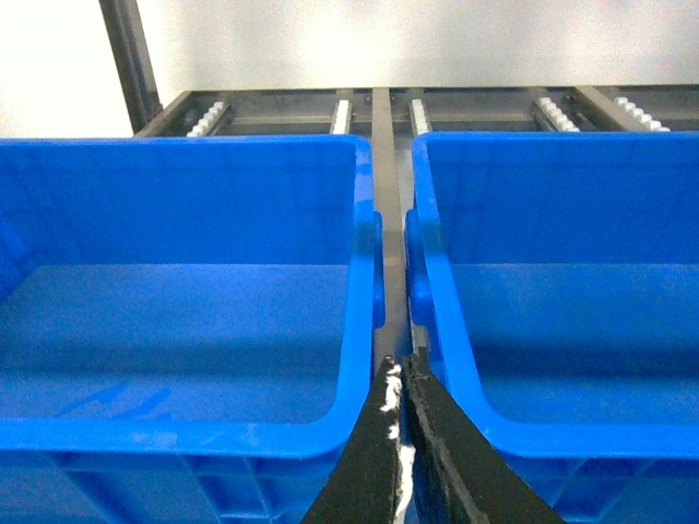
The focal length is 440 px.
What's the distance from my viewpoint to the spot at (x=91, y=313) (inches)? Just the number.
18.6

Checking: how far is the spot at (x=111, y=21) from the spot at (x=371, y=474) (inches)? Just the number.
38.8

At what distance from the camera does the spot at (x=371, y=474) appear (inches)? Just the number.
2.6

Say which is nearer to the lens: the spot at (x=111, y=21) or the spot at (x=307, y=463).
spot at (x=307, y=463)

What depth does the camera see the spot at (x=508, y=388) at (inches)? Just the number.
15.7

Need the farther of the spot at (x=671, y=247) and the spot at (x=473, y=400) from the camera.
spot at (x=671, y=247)

